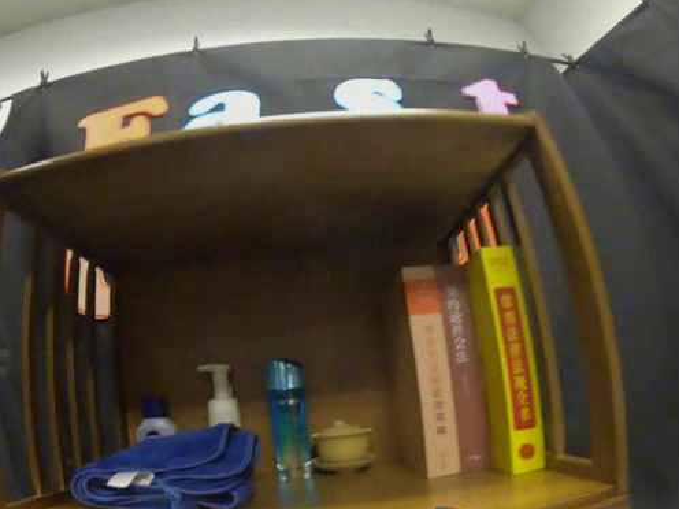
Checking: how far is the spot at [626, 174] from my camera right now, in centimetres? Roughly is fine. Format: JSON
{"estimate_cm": 136}

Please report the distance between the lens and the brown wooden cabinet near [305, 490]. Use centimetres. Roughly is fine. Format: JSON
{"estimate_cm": 47}

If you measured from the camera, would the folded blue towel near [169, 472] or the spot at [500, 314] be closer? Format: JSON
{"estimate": "folded blue towel near [169, 472]"}

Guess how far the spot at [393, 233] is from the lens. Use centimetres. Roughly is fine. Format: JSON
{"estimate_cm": 74}

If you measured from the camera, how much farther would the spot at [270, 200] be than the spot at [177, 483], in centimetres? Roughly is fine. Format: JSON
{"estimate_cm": 20}

